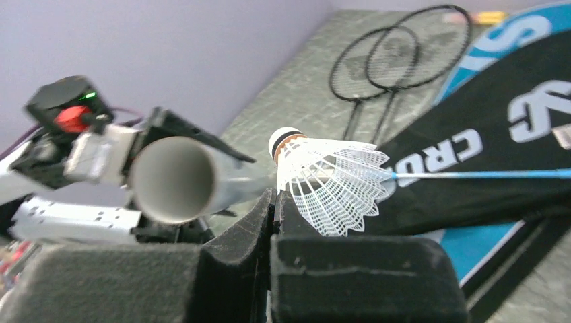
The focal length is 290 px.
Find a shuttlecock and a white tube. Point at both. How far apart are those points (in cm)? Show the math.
Shuttlecock: pixel (332, 175), depth ≈ 17.6 cm
White tube: pixel (189, 181), depth ≈ 23.0 cm
Gap across the image ≈ 10.5 cm
Depth gap = 23.0 − 17.6 = 5.4 cm
Straight-line distance = √(gap across the image² + depth gap²) = √(10.5² + 5.4²) = 11.8 cm
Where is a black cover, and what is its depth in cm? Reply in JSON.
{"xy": [435, 204], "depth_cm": 39.6}
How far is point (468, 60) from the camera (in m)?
0.52
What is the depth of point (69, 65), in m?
0.62
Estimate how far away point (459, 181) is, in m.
0.40
